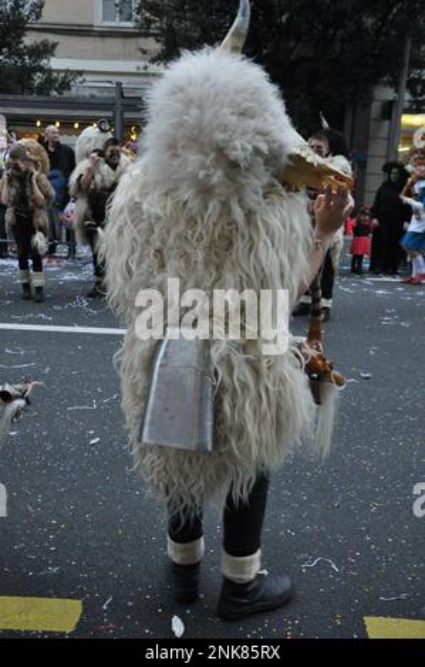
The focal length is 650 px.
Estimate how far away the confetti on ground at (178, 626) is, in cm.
221.9
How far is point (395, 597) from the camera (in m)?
2.404
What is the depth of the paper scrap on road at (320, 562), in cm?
259.4
